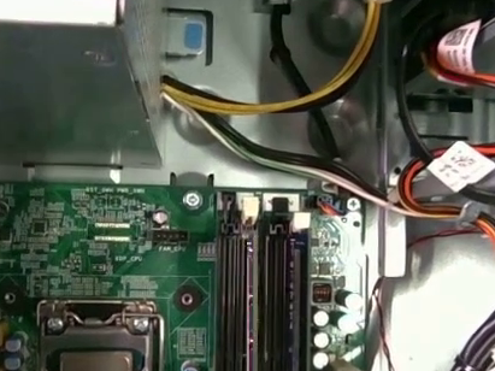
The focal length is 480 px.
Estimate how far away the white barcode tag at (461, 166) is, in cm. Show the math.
Physical size ≈ 1.4 cm
Opposite edges: (445, 150), (476, 181)
Size in pixels = sqrt((476 - 445)^2 + (181 - 150)^2) = 44 px
Distance = focal length * physical size / size in pixels = 480 * 1.4 / 44 = 15.3 cm
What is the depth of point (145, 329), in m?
0.205
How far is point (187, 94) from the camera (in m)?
0.194
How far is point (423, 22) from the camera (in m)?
0.164
